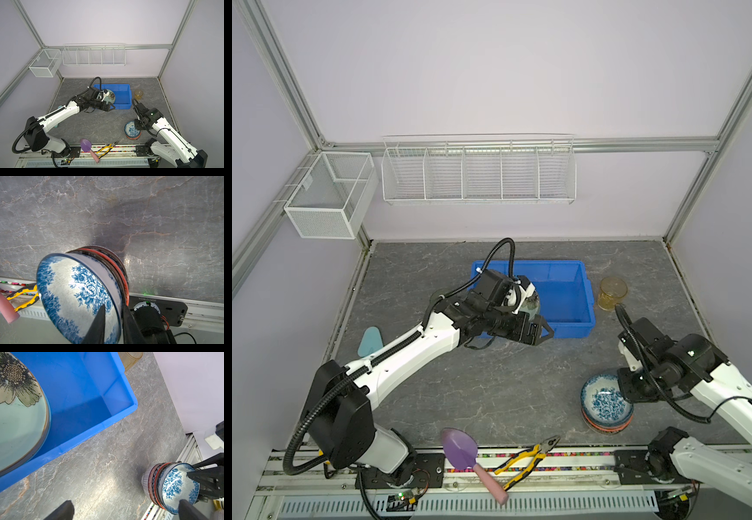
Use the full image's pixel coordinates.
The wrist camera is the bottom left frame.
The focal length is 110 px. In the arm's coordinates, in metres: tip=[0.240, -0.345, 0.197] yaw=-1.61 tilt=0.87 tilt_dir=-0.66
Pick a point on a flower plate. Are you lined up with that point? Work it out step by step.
Flower plate: at (2, 426)
Going straight down, the gripper lands at: (76, 485)
Error right in the picture ≈ -0.119 m
Error up in the picture ≈ 0.091 m
Picture right, in the arm's axes = (cos(yaw), sin(yaw)) = (cos(-1.61), sin(-1.61)) = (-0.039, -0.999)
Picture up, in the arm's axes = (-sin(yaw), cos(yaw)) = (0.999, -0.039)
Move = error right × picture right + error up × picture up = -0.119 × (-0.039, -0.999) + 0.091 × (0.999, -0.039) = (0.096, 0.115) m
New position = tip + move = (0.240, -0.345) + (0.096, 0.115) = (0.336, -0.230) m
Distance to move = √(0.096² + 0.115²) = 0.150 m
Lined up (within 0.02 m)? 0.150 ≥ 0.02, so no
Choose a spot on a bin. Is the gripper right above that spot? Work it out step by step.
Bin: at (95, 428)
Going straight down, the gripper lands at: (76, 485)
Error right in the picture ≈ 0.000 m
Error up in the picture ≈ 0.093 m
Picture right, in the arm's axes = (cos(yaw), sin(yaw)) = (cos(-1.61), sin(-1.61)) = (-0.039, -0.999)
Picture up, in the arm's axes = (-sin(yaw), cos(yaw)) = (0.999, -0.039)
Move = error right × picture right + error up × picture up = 0.000 × (-0.039, -0.999) + 0.093 × (0.999, -0.039) = (0.093, -0.004) m
New position = tip + move = (0.240, -0.345) + (0.093, -0.004) = (0.333, -0.349) m
Distance to move = √(0.093² + (-0.004)²) = 0.093 m
Lined up (within 0.02 m)? 0.093 ≥ 0.02, so no
